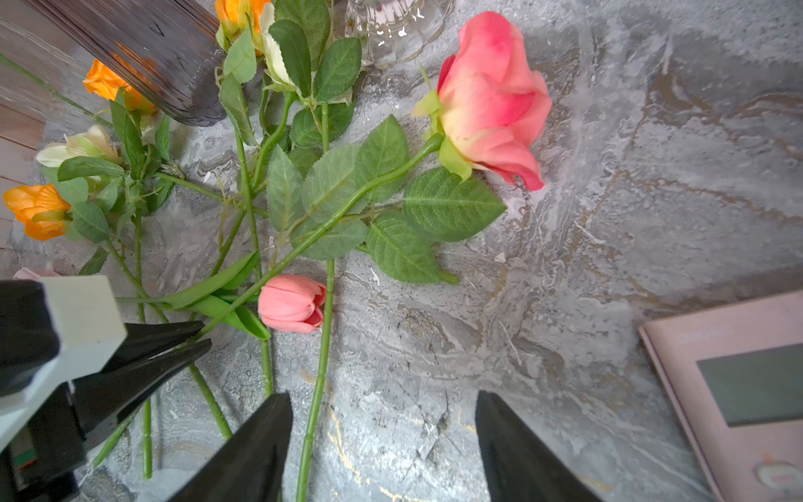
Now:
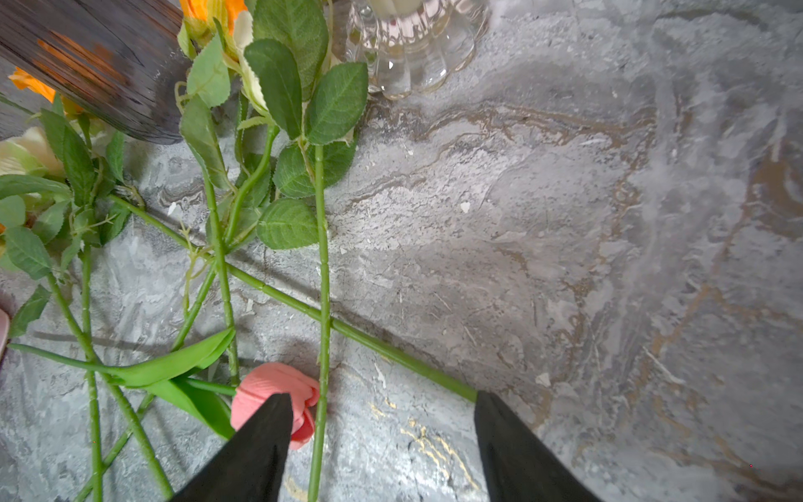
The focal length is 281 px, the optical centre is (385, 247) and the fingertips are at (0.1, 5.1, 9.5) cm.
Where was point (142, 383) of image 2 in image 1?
[186, 303]
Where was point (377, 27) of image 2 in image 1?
[367, 15]
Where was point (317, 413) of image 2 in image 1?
[324, 310]
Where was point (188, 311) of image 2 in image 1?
[222, 246]
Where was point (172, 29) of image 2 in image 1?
[212, 30]
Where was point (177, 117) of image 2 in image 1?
[214, 99]
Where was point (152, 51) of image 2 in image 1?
[196, 49]
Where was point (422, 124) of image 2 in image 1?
[405, 84]
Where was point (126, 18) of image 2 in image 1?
[179, 22]
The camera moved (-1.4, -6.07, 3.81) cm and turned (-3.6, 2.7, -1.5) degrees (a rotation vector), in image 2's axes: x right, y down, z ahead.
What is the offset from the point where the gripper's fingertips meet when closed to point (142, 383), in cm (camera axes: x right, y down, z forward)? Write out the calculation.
Same point in image 1: (186, 303)
Lens distortion: small
Without the rotation = (186, 303) rotated by (3.6, -2.7, 1.5) degrees = (166, 281)
Disparity in y = 281 - 383 = -102 px
Pixels from centre = 281 - 247 = 34 px
Depth = (focal length * move down - pixels from centre * move ahead) / disparity = (281 * (-6.07) - 34 * 3.81) / (-102) = (-1705.67 - 129.54) / (-102) = -1835.21 / (-102) = 18.0 cm
Right of the camera ≈ -15.6 cm
Down from the camera ≈ 8.2 cm
From the fingertips = (right, down, depth) - fingertips = (-15.6, 8.2, 18.0) - (0.1, 5.1, 9.5) = (-15.7, 3.1, 8.5) cm
Between the fingers? no
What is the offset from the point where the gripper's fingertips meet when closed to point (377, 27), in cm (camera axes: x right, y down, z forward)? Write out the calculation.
Same point in image 1: (367, 15)
Lens distortion: small, but non-square pixels can throw off triangulation
Depth ≈ 16.0 cm
Right of the camera ≈ -0.5 cm
Down from the camera ≈ -11.7 cm
From the fingertips = (right, down, depth) - fingertips = (-0.5, -11.7, 16.0) - (0.1, 5.1, 9.5) = (-0.6, -16.8, 6.5) cm
Between the fingers? no
